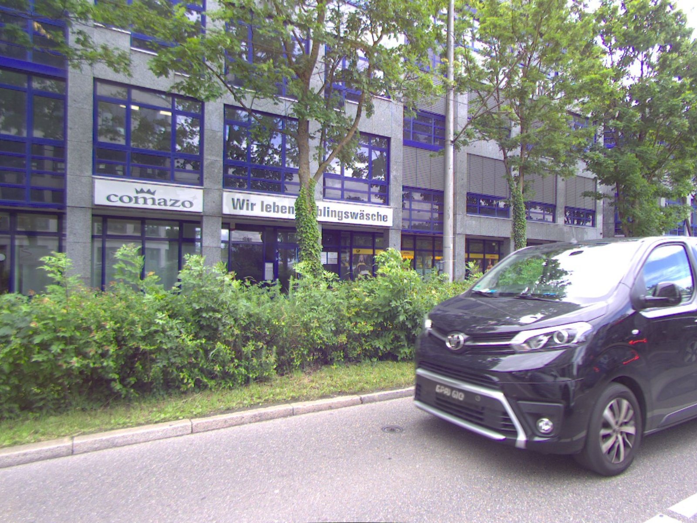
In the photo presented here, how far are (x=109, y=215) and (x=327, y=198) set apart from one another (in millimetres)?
7780

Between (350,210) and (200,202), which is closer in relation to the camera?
(200,202)

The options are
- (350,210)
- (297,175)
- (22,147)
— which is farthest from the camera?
(350,210)

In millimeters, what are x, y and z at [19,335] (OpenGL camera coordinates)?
(-3041, -661, -4032)

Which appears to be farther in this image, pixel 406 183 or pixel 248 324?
pixel 406 183

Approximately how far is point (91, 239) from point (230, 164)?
18.4 feet

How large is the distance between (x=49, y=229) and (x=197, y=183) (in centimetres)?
521

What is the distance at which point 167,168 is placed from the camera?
13.8 metres

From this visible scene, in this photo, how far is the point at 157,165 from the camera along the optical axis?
542 inches

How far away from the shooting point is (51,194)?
41.8ft

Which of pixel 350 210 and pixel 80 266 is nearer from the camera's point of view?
pixel 80 266

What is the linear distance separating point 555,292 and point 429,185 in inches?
625

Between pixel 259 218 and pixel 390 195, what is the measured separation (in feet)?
18.0

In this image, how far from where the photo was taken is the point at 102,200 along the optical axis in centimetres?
1273

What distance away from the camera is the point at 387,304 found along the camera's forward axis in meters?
6.36

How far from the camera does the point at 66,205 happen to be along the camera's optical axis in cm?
1251

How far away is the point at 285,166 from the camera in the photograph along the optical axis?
15.9 meters

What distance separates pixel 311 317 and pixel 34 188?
1125 centimetres

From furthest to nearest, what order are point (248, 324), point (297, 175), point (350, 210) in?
point (350, 210), point (297, 175), point (248, 324)

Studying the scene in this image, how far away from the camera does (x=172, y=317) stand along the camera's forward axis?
15.9ft

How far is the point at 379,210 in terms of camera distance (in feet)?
57.6

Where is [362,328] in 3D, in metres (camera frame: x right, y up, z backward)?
(0.19, -0.89, -5.94)

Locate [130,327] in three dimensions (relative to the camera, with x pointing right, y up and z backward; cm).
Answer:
(-219, -63, -435)
